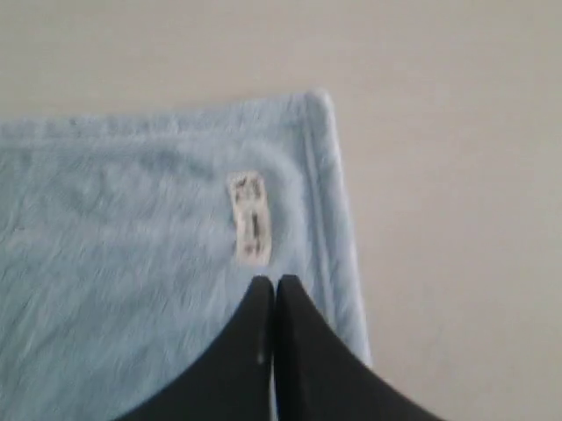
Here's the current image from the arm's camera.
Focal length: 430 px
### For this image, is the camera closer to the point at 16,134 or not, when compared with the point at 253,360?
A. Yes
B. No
B

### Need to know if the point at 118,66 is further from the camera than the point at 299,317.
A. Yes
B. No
A

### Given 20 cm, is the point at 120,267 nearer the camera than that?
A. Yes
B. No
B

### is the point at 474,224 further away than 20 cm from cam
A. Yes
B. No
A

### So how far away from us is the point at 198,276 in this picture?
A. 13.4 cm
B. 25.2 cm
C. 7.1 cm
B

